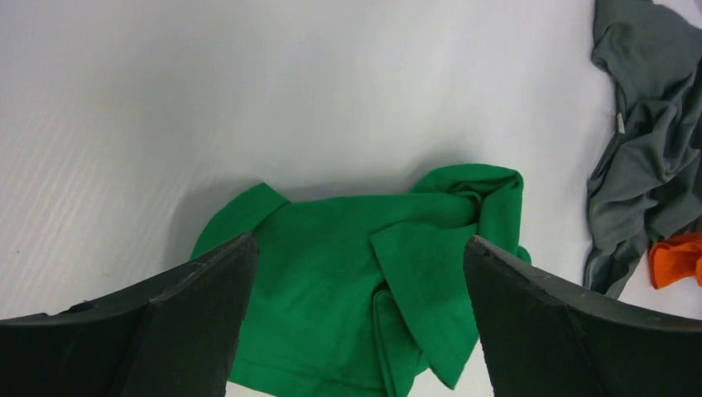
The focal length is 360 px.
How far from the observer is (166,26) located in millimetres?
228

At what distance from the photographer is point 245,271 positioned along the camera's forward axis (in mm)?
137

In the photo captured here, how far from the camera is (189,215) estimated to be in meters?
0.249

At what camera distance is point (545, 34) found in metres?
0.379

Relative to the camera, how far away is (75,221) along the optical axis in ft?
0.723

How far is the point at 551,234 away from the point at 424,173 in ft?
0.687

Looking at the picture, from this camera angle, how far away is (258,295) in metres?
0.237

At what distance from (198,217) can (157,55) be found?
110mm

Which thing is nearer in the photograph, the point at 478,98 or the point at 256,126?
the point at 256,126

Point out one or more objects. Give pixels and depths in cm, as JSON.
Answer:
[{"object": "crumpled bright green t-shirt", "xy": [331, 280], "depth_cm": 24.7}, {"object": "grey shirt", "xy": [645, 149], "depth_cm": 43.3}]

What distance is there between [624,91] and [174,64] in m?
0.494

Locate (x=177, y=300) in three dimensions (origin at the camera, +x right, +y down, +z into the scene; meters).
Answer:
(-0.044, 0.025, 0.087)

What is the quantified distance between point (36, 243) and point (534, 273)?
26.9 centimetres

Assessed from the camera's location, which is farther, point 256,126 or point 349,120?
point 349,120

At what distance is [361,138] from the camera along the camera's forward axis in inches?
11.81

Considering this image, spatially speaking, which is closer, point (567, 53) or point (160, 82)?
point (160, 82)

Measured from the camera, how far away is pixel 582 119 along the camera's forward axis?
42.6 cm

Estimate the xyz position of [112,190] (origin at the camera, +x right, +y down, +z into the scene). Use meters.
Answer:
(-0.156, -0.005, 0.227)
